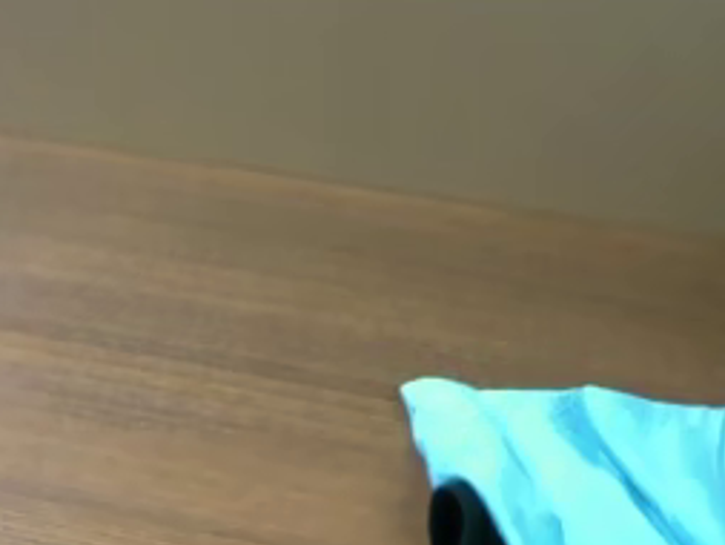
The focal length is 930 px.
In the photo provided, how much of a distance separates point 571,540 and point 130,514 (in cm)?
16.2

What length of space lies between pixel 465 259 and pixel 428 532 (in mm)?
230

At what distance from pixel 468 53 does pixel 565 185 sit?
10.9 cm

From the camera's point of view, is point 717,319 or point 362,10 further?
point 362,10

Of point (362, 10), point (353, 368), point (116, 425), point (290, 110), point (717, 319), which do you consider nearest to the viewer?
point (116, 425)

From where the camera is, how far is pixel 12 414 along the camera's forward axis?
1.315ft

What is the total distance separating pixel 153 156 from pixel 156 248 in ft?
0.431

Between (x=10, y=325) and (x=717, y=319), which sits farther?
(x=717, y=319)

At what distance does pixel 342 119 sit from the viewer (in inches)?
23.99

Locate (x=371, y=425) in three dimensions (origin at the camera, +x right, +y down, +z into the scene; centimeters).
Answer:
(0.4, 6.6, 41.1)

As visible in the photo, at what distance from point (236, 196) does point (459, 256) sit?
0.500ft

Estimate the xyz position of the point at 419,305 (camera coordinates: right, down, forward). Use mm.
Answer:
(31, 17, 501)

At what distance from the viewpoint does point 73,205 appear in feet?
1.879

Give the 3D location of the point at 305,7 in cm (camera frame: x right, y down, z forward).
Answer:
(-3.6, -16.7, 57.6)

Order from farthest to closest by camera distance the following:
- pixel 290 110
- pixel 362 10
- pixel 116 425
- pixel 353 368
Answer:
pixel 290 110
pixel 362 10
pixel 353 368
pixel 116 425

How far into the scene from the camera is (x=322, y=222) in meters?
0.578

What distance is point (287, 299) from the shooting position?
1.632ft

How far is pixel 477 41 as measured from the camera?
1.854 feet

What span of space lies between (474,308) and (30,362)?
225 mm

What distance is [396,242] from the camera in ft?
1.845

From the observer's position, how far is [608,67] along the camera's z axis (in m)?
0.556

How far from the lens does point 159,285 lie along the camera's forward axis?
0.500 meters

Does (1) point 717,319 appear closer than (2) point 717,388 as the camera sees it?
No
